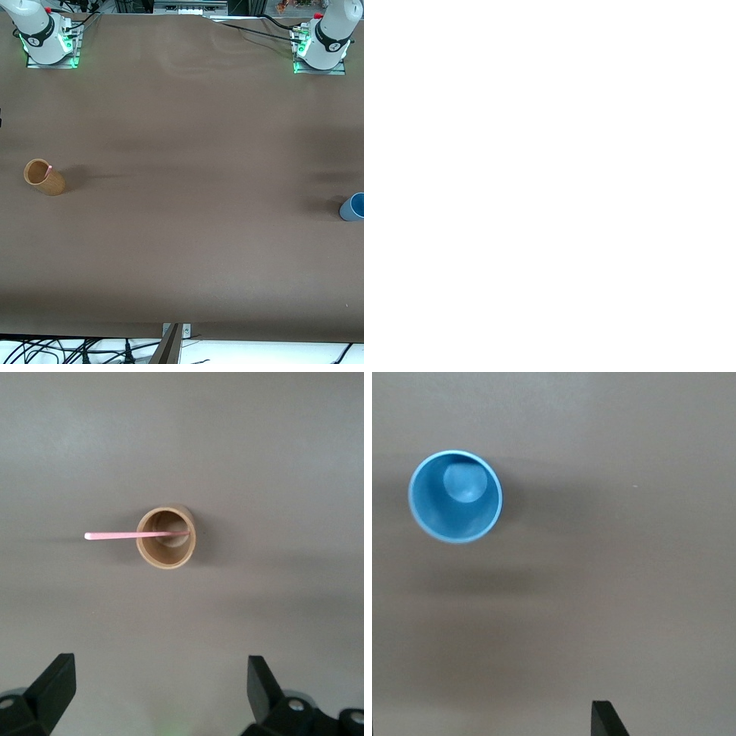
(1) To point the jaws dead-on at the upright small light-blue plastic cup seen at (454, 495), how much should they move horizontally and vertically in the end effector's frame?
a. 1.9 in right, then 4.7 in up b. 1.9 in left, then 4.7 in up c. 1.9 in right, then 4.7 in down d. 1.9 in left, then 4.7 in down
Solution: b
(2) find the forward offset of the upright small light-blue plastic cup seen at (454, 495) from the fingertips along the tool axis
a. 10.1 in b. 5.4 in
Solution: a
